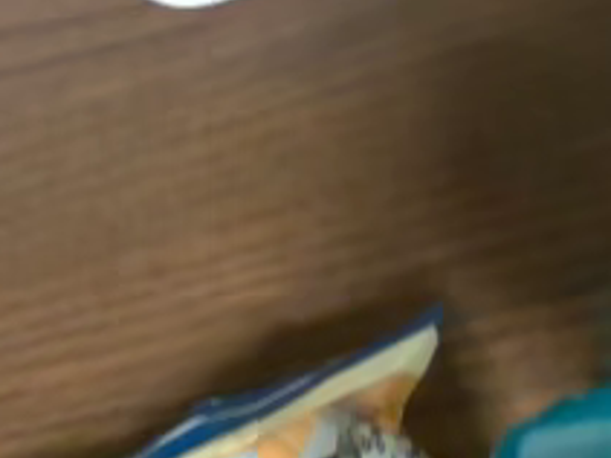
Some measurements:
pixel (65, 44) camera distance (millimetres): 287
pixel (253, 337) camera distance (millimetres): 244
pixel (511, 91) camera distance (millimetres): 235
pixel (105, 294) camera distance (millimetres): 263
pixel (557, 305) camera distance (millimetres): 218
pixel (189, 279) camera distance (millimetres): 255
